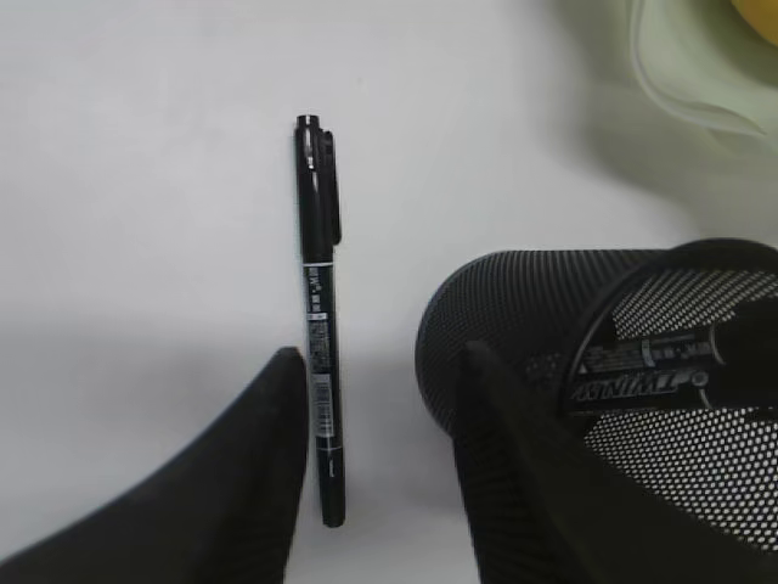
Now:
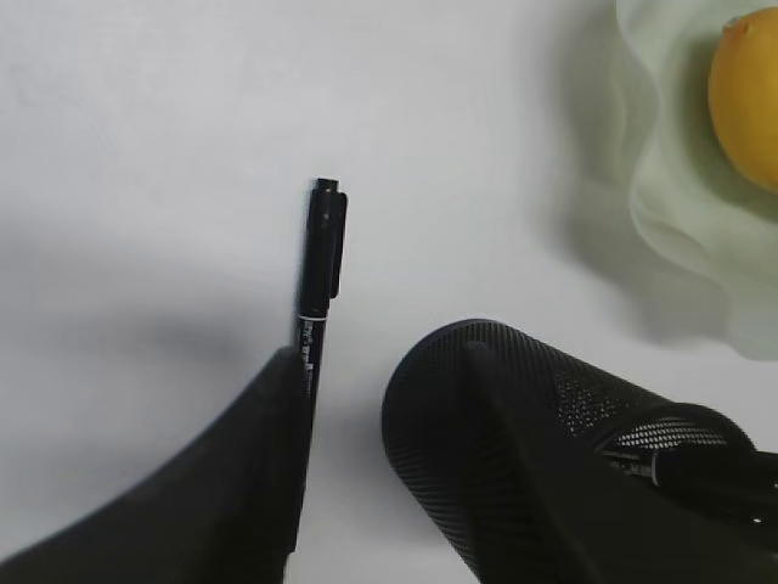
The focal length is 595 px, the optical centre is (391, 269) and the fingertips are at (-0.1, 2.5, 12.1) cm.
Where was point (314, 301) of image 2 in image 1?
[315, 245]
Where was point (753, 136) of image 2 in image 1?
out of view
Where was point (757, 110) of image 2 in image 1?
out of view
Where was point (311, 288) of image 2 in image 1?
[311, 232]
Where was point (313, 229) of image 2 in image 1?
[302, 168]
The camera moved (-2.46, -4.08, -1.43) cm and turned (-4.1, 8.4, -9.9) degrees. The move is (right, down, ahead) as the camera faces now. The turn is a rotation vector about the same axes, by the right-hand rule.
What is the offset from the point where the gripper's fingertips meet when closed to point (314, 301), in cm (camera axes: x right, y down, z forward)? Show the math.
In image 1: (315, 245)
Lens distortion: small
With the camera's turn undone = (315, 245) rotated by (4.1, -8.4, 9.9) degrees = (233, 180)
Disparity in y = 180 − 301 = -121 px
Pixels from centre = 180 − 269 = -89 px
Depth = (focal length × move down − pixels from centre × move ahead) / disparity = (595 × (-4.08) − (-89) × (-1.43)) / (-121) = (-2427.6 − 127.27) / (-121) = -2554.87 / (-121) = 21.1 cm
Right of the camera = (x − centre x) × depth / focal length = (314 − 391) × 21.1 / 595 = -2.7 cm
Down from the camera = (y − centre y) × depth / focal length = (301 − 269) × 21.1 / 595 = 1.1 cm
From the fingertips = (right, down, depth) − fingertips = (-2.7, 1.1, 21.1) − (-0.1, 2.5, 12.1) = (-2.6, -1.4, 9.0) cm
Between the fingers? no
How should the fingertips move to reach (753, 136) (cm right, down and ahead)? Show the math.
In image 1: out of view, so can't triangulate
Depth by eye ≈ 24.0 cm
Right of the camera ≈ 14.4 cm
Down from the camera ≈ -5.3 cm
From the fingertips = (right, down, depth) − fingertips = (14.4, -5.3, 24.0) − (-0.1, 2.5, 12.1) = (14.5, -7.8, 11.9) cm
Between the fingers? no
